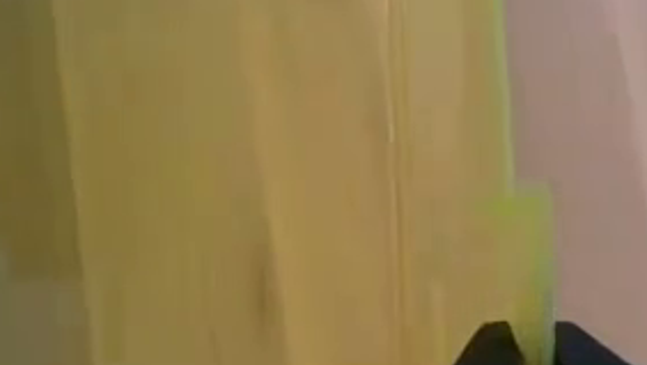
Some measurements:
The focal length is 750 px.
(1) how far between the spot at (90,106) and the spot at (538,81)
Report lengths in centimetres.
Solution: It comes to 11 centimetres.
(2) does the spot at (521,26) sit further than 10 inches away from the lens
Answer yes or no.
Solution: No.
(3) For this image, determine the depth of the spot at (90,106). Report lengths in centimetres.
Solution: The camera is 19 centimetres from the spot at (90,106).
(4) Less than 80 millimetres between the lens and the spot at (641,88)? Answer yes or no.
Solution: No.
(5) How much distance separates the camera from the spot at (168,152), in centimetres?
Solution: That's 19 centimetres.
